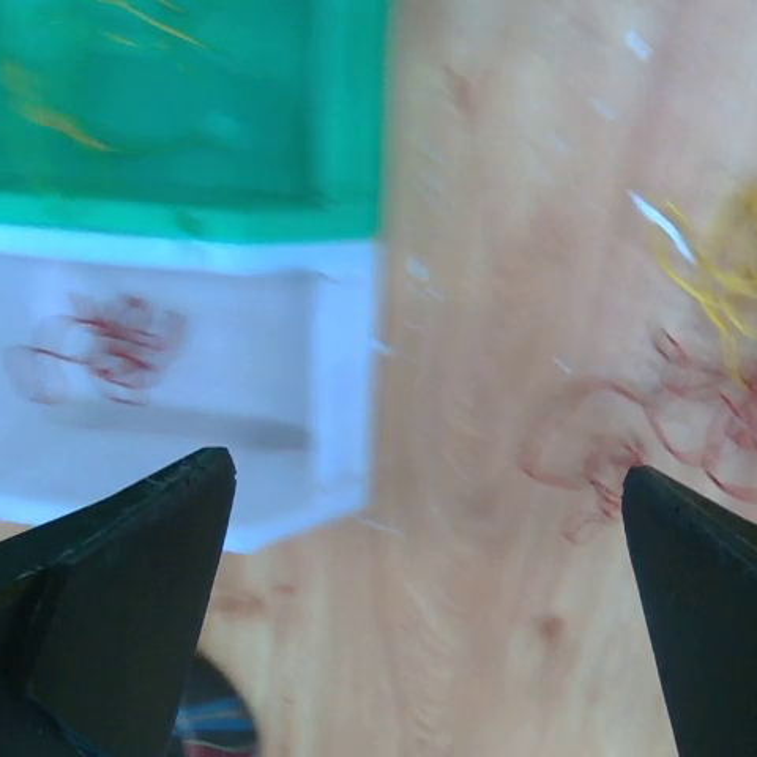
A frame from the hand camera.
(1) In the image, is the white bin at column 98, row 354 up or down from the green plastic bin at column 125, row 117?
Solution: Down.
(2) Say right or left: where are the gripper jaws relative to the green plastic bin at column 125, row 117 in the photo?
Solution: Right.
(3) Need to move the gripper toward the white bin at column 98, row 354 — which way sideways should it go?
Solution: Left.
